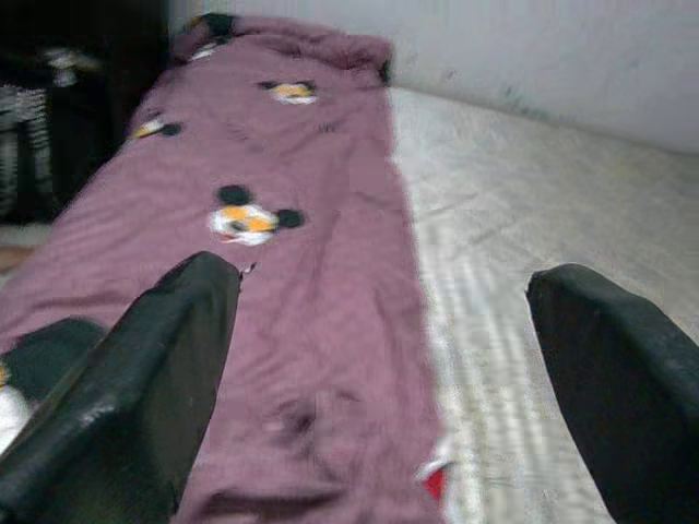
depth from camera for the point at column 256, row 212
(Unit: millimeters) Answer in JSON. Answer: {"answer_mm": 676}
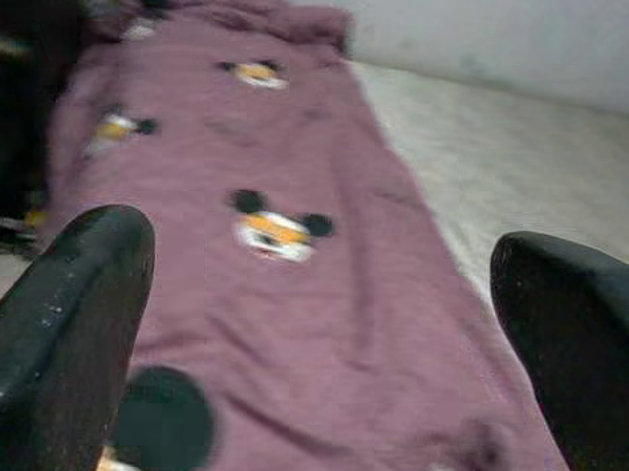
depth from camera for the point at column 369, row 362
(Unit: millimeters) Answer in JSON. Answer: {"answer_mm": 543}
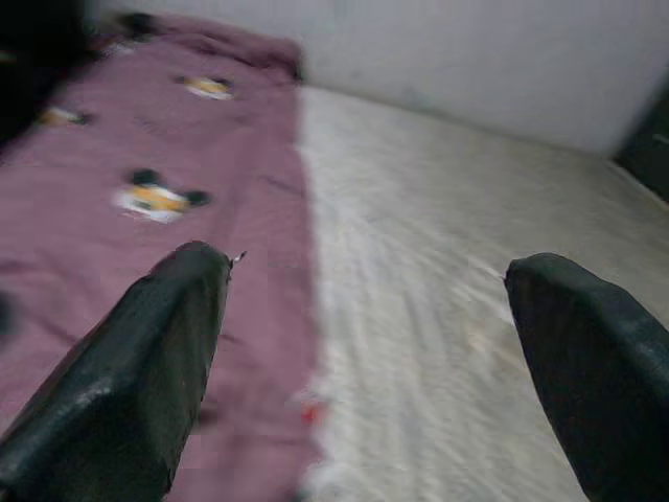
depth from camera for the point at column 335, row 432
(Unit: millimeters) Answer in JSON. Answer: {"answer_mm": 477}
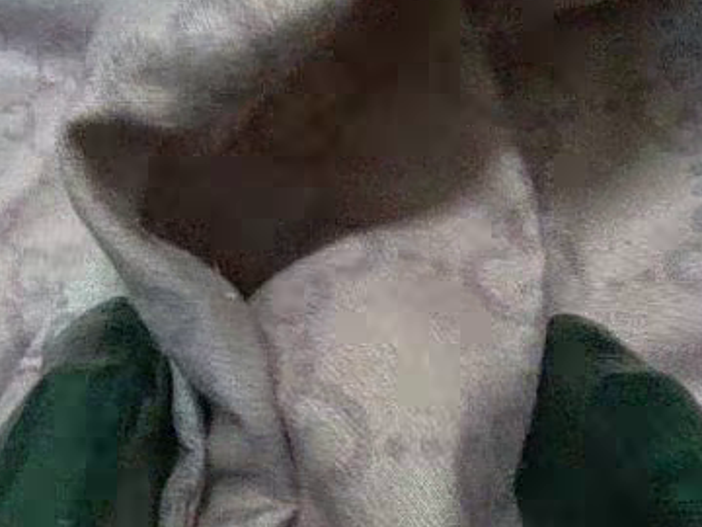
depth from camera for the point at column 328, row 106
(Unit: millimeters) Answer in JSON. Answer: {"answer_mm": 85}
